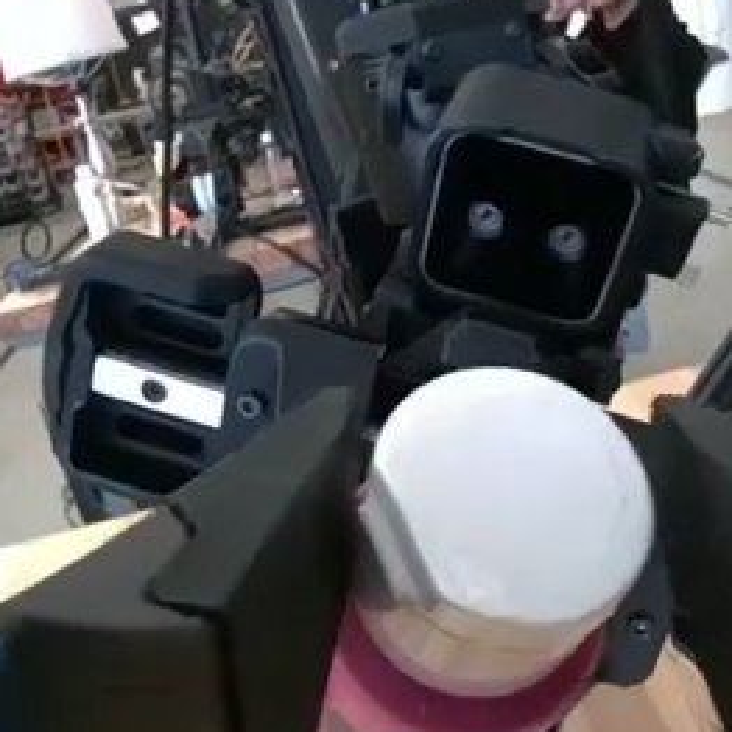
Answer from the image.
How wide must the gripper open to fit around the white cap @ [509, 507]? (Unit: centimetres) Reply in plain English. -> I'd put it at 2.7 centimetres.
How far from the camera would you say the white cap @ [509, 507] is? (Unit: centimetres) Reply in plain English. -> That's 8.5 centimetres.
